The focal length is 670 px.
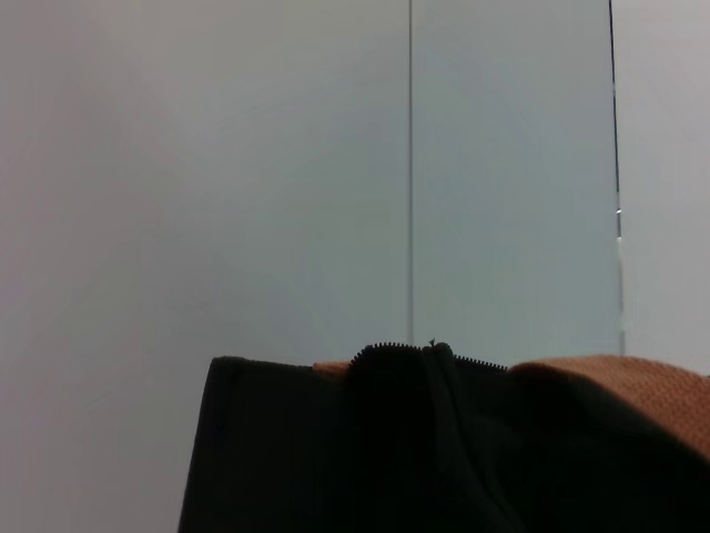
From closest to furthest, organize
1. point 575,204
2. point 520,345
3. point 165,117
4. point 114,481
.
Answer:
point 114,481 < point 165,117 < point 520,345 < point 575,204

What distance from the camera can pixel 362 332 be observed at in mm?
614

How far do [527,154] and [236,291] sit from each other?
457 mm

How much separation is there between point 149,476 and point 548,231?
571 mm

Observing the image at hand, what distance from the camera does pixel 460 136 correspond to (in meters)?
0.743

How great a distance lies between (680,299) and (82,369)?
2.437 ft

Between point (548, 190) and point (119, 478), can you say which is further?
point (548, 190)

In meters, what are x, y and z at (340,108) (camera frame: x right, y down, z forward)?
(-0.007, -0.149, 0.623)

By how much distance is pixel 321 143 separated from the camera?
23.73 inches

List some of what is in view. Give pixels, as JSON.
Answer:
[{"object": "zipper", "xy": [428, 356]}]

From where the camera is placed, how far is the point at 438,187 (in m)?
0.709

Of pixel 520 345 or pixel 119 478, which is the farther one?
pixel 520 345

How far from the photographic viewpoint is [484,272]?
2.449ft

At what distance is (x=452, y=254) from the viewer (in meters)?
0.712

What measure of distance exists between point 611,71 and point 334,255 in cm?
61.3

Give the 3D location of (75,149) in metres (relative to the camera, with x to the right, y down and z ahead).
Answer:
(-0.181, -0.080, 0.455)

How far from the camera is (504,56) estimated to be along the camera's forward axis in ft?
2.666

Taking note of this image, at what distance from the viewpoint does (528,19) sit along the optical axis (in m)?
0.856
